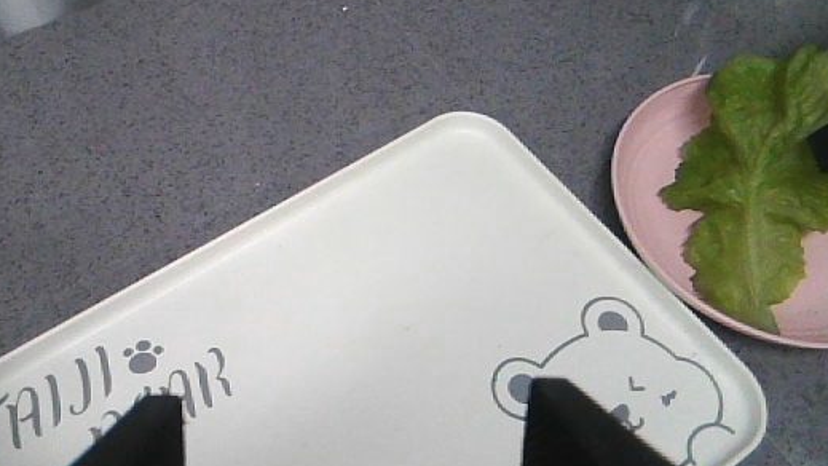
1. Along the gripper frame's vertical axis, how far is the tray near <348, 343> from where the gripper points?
Down 0.144 m.
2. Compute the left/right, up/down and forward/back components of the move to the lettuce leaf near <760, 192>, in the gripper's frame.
Right 0.252 m, down 0.077 m, forward 0.346 m.
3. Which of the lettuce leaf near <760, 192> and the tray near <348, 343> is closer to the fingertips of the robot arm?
The tray.
